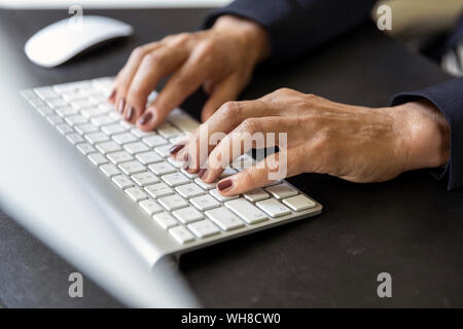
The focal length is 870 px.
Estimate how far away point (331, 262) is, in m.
0.532
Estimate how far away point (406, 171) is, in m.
0.633
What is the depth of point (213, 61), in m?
0.750
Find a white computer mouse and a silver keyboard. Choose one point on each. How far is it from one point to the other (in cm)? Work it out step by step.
White computer mouse: at (72, 38), depth ≈ 81.1 cm
Silver keyboard: at (159, 170), depth ≈ 59.6 cm
Offset in the image plane ≈ 15.6 cm
Depth offset = 81.1 - 59.6 = 21.5 cm
Straight-line distance = sqrt(offset in the image plane^2 + depth offset^2) = sqrt(15.6^2 + 21.5^2) = 26.6 cm
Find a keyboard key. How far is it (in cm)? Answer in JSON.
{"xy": [246, 211], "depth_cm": 55.4}
